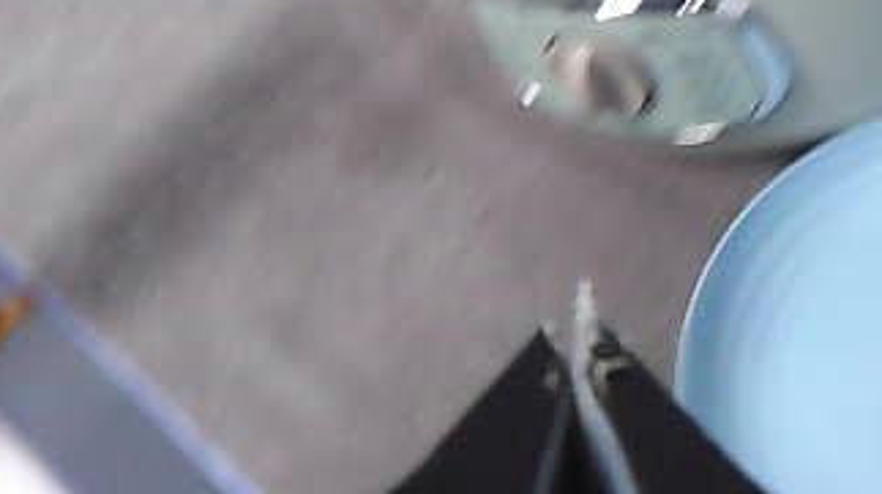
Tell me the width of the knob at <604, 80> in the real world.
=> 0.040 metres.
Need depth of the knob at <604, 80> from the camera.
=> 0.430 metres.
